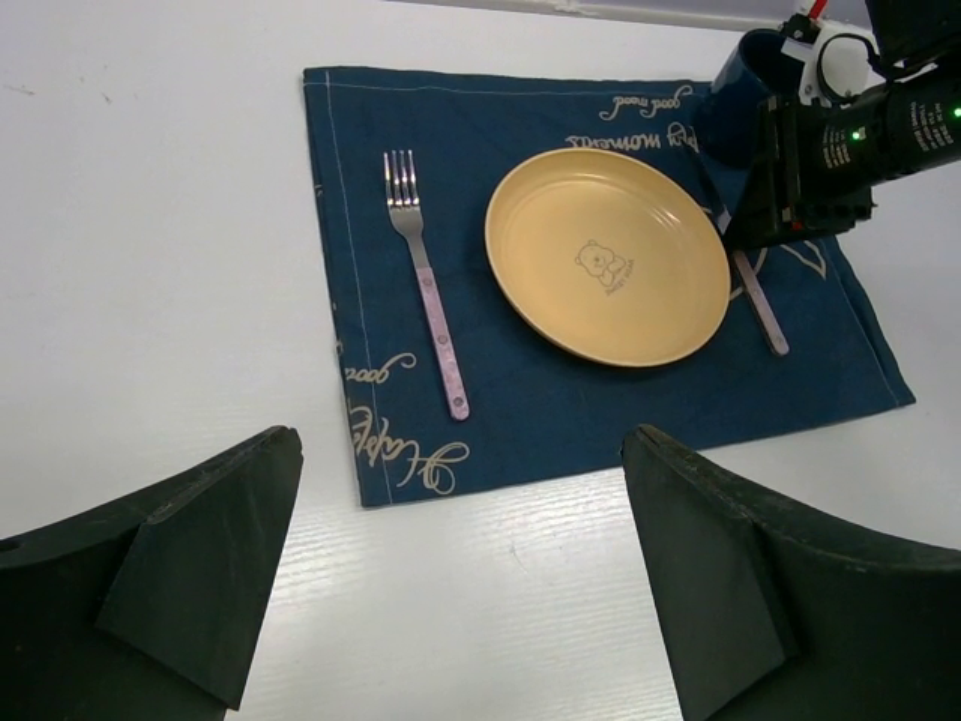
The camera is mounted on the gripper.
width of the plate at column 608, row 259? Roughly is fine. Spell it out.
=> Twenty centimetres.
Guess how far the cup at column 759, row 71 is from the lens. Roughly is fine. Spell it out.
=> Fifty-three centimetres.
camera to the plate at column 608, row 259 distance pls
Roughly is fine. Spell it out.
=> Forty-seven centimetres.
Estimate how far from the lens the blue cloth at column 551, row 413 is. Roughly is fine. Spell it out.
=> Forty-one centimetres.
